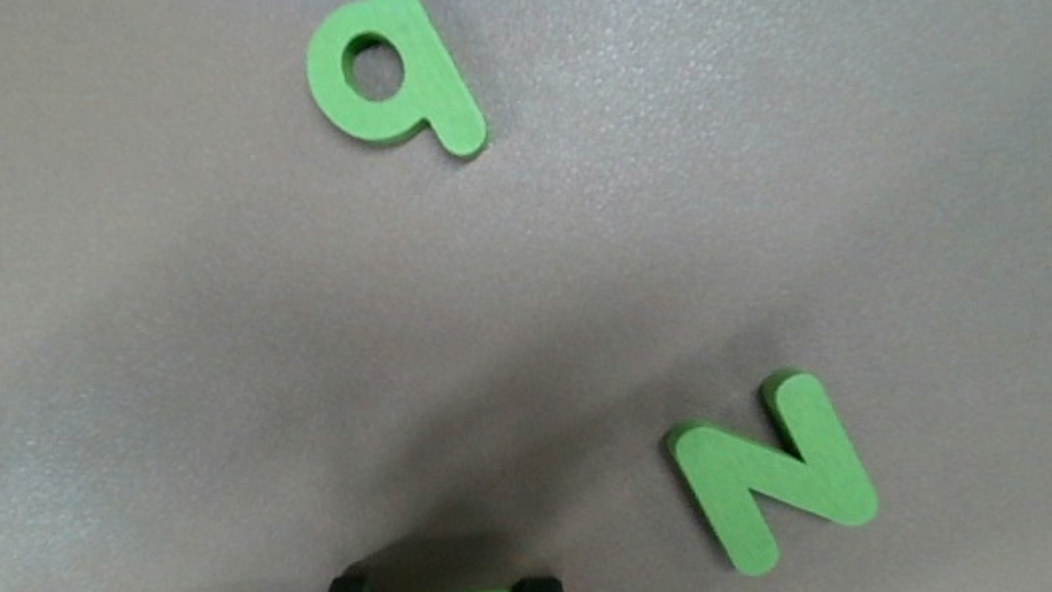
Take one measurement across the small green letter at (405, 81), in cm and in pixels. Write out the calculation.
Actual size ≈ 2.4 cm
Endpoints: (332, 122), (450, 57)
Apparent size = √((450 - 332)² + (122 - 57)²) = 135 px
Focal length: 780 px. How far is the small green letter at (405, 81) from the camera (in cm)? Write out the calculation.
Depth = focal length · actual size / apparent size = 780 · 2.4 / 135 = 13.9 cm
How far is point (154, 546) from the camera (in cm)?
15.6
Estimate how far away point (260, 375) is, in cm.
15.0
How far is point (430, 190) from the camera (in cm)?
14.4
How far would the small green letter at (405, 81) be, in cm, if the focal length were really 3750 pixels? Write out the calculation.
Depth = focal length · actual size / apparent size = 3750 · 2.4 / 135 = 66.7 cm
